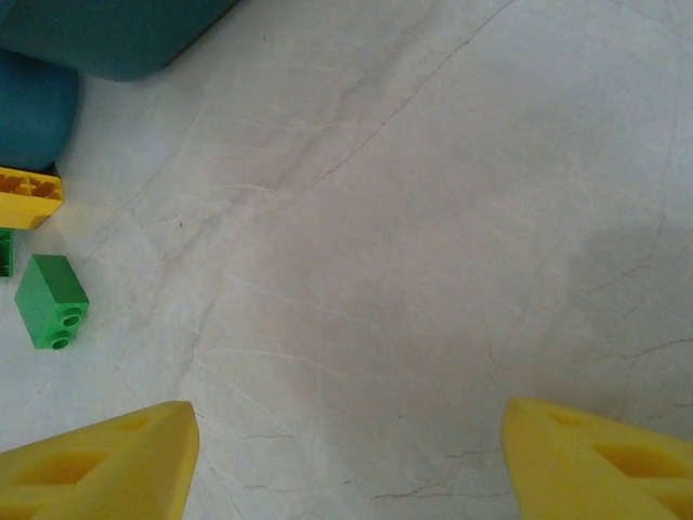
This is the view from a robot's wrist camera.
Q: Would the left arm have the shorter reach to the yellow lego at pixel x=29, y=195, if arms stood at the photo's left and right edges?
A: yes
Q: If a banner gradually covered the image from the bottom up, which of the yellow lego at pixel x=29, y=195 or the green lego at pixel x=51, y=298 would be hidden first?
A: the green lego
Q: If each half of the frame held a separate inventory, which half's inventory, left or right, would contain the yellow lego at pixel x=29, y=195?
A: left
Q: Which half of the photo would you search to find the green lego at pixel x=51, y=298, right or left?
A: left
